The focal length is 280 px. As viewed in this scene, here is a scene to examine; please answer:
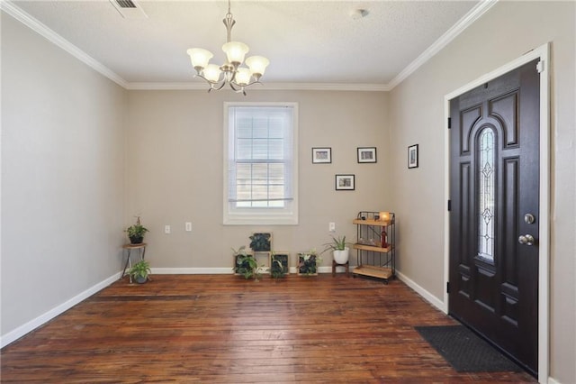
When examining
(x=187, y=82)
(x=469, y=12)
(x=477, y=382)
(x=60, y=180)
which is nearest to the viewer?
(x=477, y=382)

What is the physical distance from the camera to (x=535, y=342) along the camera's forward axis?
1.76 meters

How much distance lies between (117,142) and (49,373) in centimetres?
265

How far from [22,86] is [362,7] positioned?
2797 mm

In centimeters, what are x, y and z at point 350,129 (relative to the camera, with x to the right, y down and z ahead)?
(88, -88, 394)

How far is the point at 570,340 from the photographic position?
1556 mm

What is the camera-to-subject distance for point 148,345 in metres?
2.16

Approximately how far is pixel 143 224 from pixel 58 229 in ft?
4.07

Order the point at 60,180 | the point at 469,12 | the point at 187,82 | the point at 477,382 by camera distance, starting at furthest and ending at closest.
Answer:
the point at 187,82
the point at 60,180
the point at 469,12
the point at 477,382

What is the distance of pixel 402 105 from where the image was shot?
3555 mm

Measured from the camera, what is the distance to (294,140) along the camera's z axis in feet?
12.8

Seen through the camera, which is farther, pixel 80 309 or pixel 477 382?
pixel 80 309

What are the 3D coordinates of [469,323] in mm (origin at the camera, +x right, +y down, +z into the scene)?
(1548, 1118, 2398)

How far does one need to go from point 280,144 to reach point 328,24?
1797 millimetres

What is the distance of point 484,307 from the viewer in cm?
222

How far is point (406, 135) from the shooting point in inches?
136

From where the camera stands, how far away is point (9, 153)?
2.17m

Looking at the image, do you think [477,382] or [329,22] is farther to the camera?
[329,22]

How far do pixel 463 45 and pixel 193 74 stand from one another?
9.51 feet

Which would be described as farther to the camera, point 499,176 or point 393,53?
point 393,53

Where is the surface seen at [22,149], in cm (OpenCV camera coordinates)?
(-216, -35, 229)

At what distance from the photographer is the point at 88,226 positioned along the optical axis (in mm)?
3084

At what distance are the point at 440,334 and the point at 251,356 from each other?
1.54 meters
